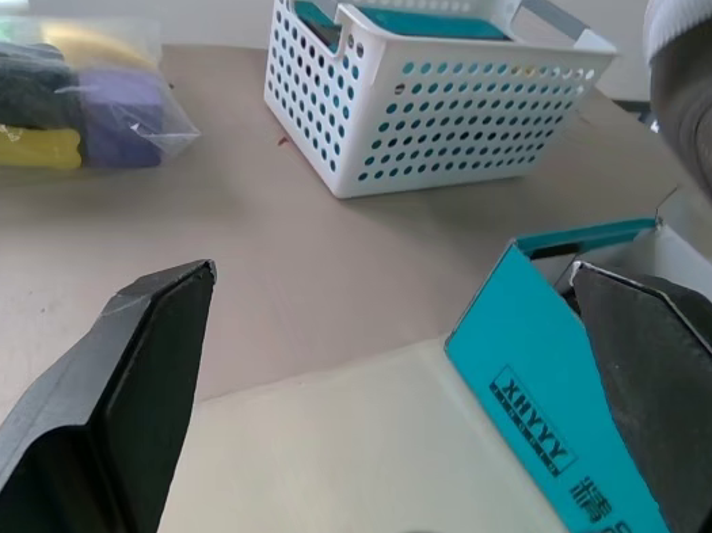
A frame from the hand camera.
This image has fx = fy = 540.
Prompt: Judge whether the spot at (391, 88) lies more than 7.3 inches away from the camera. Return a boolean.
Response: true

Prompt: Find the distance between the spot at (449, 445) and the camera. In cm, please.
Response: 26.9

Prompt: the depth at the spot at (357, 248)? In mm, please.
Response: 366

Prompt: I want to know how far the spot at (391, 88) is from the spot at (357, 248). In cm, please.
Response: 10.7

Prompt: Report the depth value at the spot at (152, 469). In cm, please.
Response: 7.3

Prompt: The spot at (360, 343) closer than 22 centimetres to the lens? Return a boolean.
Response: false

